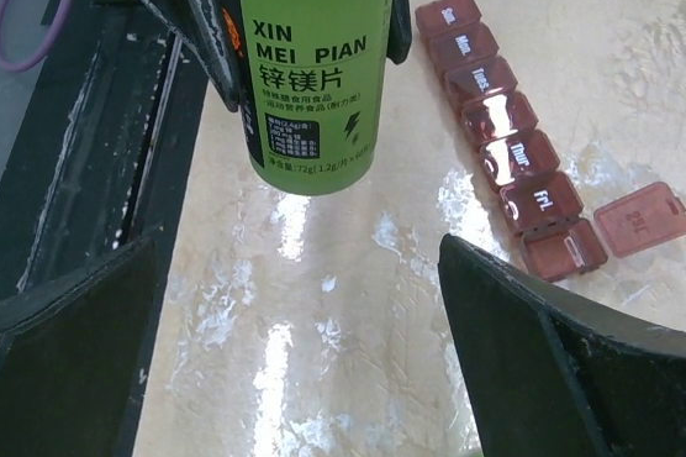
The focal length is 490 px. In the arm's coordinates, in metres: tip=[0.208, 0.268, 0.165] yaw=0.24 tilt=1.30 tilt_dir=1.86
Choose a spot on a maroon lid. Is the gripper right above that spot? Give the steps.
Maroon lid: at (539, 203)
Going straight down, the gripper lands at: (345, 323)
Gap right in the image ≈ 0.113 m
Gap up in the image ≈ 0.059 m
Image right, in the arm's axes = (cos(yaw), sin(yaw)) = (cos(0.24), sin(0.24)) = (0.971, 0.238)
Image up, in the arm's axes = (-sin(yaw), cos(yaw)) = (-0.238, 0.971)
Move = gap right × image right + gap up × image up = 0.113 × (0.971, 0.238) + 0.059 × (-0.238, 0.971) = (0.096, 0.084) m
Goal = tip + move = (0.208, 0.268) + (0.096, 0.084) = (0.304, 0.352) m
Distance to move = √(0.096² + 0.084²) = 0.128 m
Lined up (within 0.02 m)? 0.128 ≥ 0.02, so no
